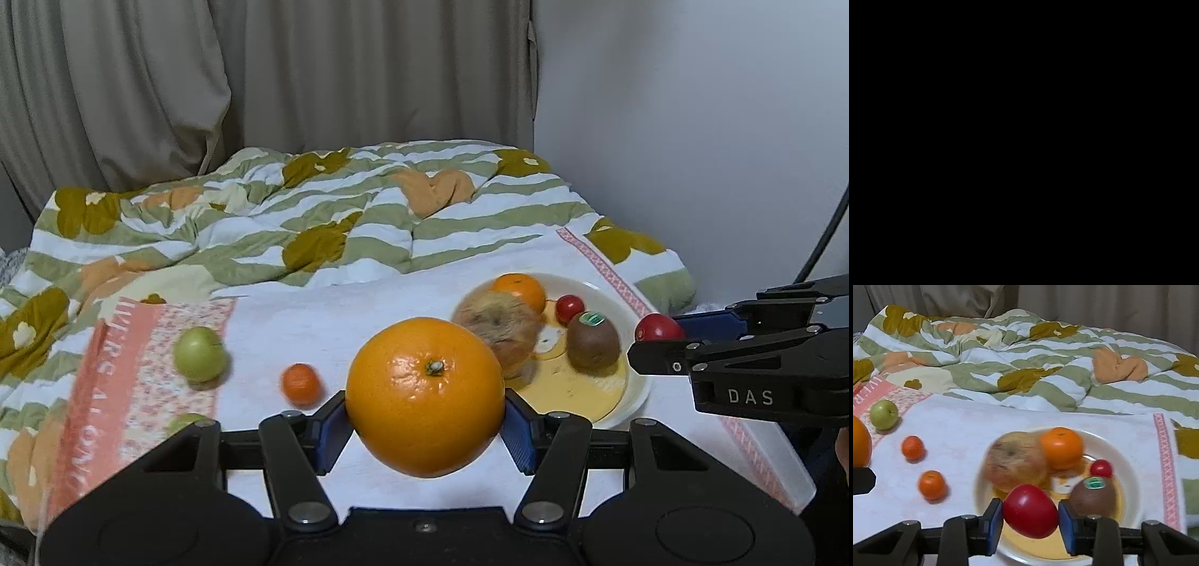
<question>Depth-wise, which is further back, the rumpled striped quilt at (1026, 365) or the large brownish apple at (1015, 465)?</question>
<answer>The rumpled striped quilt</answer>
<question>Work out how far the green apple at (883, 414) is from the camera's viewpoint. (Unit: metres)</question>
<answer>0.422 metres</answer>
<question>How far back from the lens is the small red tomato at (1101, 468), in metres?</question>
<answer>0.317 metres</answer>
<question>Distance of the white plate at (1129, 469) relative to the small red tomato at (1101, 468), in metres?</question>
<answer>0.036 metres</answer>
<question>What's the length of the vector from the green apple at (883, 414) to the rumpled striped quilt at (1026, 365), in metres?</question>
<answer>0.646 metres</answer>
<question>Where along the depth axis is point (1059, 428), counting from the camera, in metres?</question>
<answer>0.347 metres</answer>
<question>Could you estimate how far the kiwi at (1091, 499) is from the camera, in metres?</question>
<answer>0.266 metres</answer>
